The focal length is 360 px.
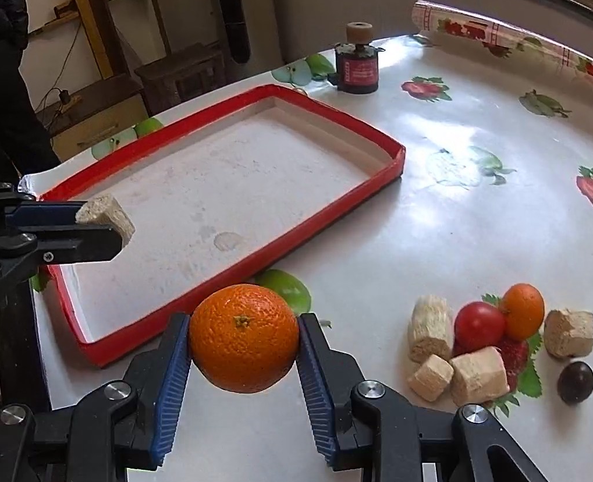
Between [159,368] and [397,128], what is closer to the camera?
[159,368]

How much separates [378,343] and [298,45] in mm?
2213

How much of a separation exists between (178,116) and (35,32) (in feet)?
6.069

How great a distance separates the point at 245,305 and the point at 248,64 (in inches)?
81.98

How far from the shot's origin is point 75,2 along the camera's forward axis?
1346 millimetres

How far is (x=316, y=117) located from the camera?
374 millimetres

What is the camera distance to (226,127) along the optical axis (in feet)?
1.293

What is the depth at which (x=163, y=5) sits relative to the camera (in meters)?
1.647

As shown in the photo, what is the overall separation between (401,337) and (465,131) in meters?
0.272

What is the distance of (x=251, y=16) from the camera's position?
170.2cm

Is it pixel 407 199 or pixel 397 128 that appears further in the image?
pixel 397 128

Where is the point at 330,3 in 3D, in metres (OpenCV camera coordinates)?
(0.228, -1.259, 1.611)

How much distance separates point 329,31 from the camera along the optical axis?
1761 millimetres

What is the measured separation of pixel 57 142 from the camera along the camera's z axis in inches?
56.29

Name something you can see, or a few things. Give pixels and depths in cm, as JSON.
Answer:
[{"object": "orange", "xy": [243, 337], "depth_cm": 10.1}, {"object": "table", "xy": [494, 237], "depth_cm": 26.4}]

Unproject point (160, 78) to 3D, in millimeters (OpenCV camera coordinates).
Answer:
(-572, -710, 1365)

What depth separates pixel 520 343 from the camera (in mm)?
202

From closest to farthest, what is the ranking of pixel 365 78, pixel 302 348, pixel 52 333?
pixel 302 348 → pixel 52 333 → pixel 365 78
